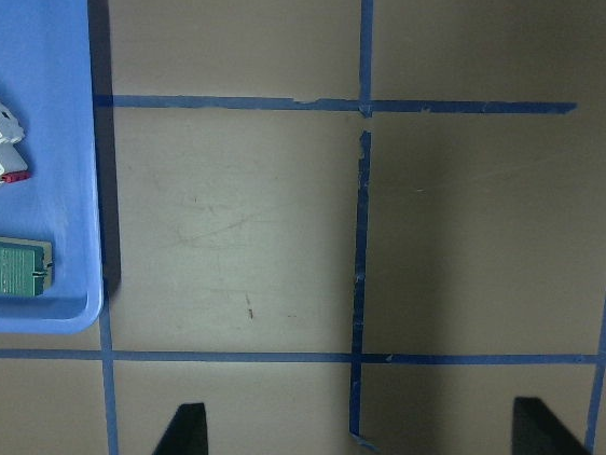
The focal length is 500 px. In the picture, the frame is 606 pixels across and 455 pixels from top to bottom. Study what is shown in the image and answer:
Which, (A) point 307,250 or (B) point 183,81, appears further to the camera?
(A) point 307,250

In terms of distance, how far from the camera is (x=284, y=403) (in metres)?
0.494

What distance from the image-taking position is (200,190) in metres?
0.451

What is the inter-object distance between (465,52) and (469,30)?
0.018m

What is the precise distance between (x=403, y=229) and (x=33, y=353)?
0.373 m

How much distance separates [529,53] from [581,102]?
6.4 cm

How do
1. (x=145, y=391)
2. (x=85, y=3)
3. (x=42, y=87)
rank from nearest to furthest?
1. (x=85, y=3)
2. (x=42, y=87)
3. (x=145, y=391)

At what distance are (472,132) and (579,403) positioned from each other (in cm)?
29.6

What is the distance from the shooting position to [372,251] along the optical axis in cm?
46.0

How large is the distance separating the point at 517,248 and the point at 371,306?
146mm

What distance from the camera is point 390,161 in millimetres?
443

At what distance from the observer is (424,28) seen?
1.375ft

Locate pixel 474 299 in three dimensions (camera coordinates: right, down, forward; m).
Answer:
(0.163, 0.068, 0.469)

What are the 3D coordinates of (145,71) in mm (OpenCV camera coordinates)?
(-135, -133, 430)

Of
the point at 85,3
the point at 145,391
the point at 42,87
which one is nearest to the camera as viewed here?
the point at 85,3

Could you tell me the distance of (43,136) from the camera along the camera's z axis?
0.439 meters

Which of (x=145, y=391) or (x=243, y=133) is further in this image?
(x=145, y=391)

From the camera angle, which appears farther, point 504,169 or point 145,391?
point 145,391

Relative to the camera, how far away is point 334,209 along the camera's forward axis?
0.453 m

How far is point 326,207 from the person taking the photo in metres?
0.453

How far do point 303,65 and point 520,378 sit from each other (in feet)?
1.194

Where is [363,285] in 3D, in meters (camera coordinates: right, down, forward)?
(0.057, 0.054, 0.467)

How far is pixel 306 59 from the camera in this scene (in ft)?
1.398
